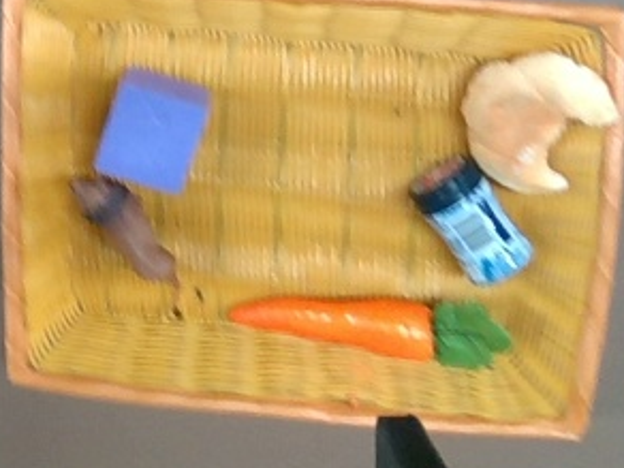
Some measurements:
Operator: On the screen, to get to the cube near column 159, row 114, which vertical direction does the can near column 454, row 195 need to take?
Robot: up
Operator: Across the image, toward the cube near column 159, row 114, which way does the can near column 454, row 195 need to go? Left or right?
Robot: left
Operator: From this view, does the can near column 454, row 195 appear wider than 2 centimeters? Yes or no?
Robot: Yes.
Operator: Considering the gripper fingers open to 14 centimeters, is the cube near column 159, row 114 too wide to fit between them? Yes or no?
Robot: No.
